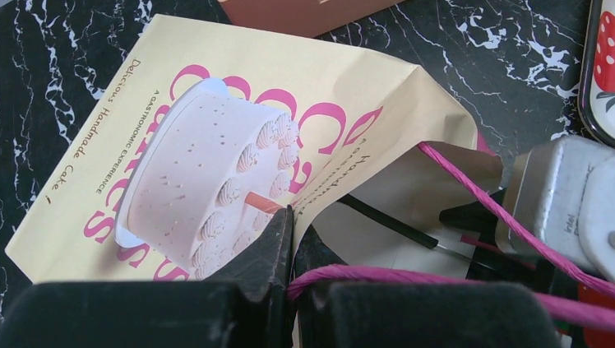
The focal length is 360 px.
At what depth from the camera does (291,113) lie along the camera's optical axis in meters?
0.194

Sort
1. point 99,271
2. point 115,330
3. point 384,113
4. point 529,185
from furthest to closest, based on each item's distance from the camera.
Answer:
point 99,271 > point 384,113 > point 529,185 > point 115,330

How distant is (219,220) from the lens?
0.527 feet

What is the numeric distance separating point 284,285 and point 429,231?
9.36 inches

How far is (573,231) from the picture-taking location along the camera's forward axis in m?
0.108

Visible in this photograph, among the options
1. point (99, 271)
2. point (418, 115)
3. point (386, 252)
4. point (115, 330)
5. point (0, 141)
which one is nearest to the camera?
point (115, 330)

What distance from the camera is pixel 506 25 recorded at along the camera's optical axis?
0.324 m

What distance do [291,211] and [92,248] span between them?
14.7 centimetres

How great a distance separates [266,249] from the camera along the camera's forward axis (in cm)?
9.9

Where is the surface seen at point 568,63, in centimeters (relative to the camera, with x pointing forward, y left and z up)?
(30.3, -22.1, 9.3)

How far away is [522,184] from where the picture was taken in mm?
129

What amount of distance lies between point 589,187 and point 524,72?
0.243 meters

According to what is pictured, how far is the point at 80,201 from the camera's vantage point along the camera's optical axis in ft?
0.751

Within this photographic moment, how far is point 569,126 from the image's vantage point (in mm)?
290

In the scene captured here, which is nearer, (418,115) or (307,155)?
(418,115)

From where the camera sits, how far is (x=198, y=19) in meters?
0.409

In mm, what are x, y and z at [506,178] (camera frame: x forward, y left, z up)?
(290, -161, -3)

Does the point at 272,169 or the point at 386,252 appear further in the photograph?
the point at 386,252

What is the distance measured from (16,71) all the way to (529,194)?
0.586m

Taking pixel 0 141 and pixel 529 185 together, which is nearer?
pixel 529 185

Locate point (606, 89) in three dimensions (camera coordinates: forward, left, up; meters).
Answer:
(0.286, -0.238, 0.067)

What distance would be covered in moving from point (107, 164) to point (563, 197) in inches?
9.72

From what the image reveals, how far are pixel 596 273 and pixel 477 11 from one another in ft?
0.990
